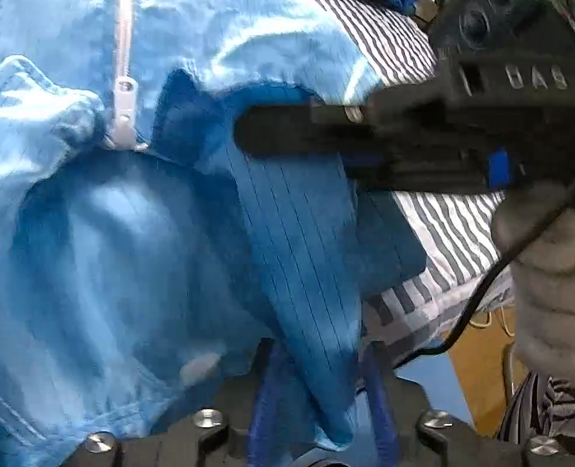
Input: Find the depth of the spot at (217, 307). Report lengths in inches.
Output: 5.1
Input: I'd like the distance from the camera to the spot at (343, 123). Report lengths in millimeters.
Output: 105
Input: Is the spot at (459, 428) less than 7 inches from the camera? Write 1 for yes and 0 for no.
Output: 1
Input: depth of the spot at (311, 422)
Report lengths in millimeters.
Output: 126
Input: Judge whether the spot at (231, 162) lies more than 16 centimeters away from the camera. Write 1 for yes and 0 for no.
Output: 0
